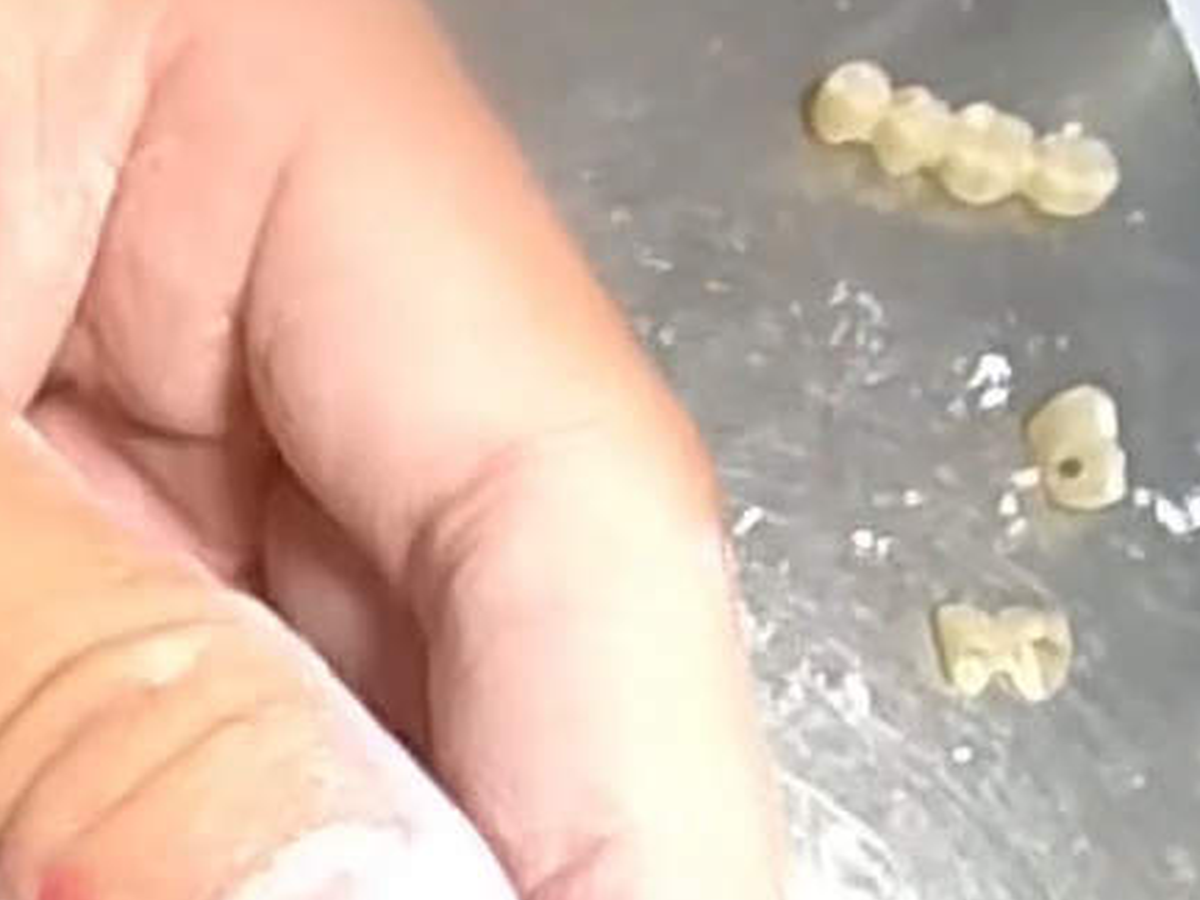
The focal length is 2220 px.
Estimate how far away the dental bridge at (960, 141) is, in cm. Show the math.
Endpoints: (804, 101), (1114, 195)
True span ≈ 3.5 cm
Apparent span = √((1114 - 804)² + (195 - 101)²) = 324 px
Depth = focal length · true span / apparent span = 2220 · 3.5 / 324 = 24.0 cm
